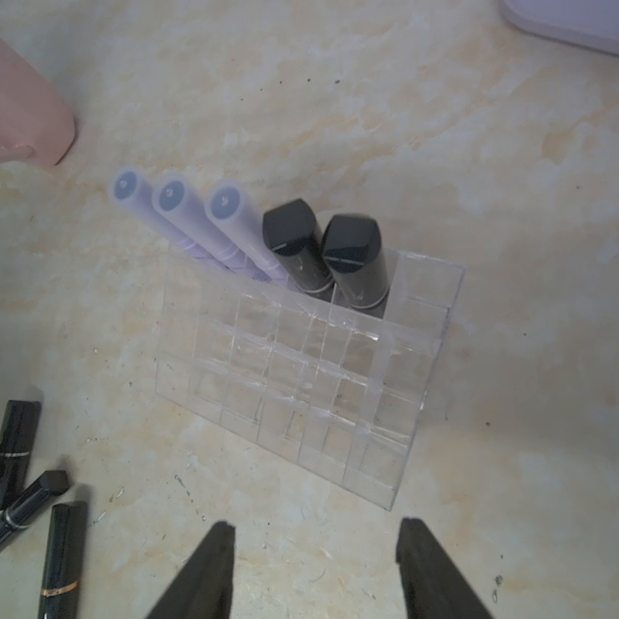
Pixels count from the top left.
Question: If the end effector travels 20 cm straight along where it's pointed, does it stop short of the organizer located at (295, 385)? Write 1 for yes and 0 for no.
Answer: 0

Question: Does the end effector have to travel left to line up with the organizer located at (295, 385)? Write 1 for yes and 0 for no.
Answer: 1

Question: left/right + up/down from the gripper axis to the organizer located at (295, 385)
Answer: left 1.4 cm, down 3.6 cm

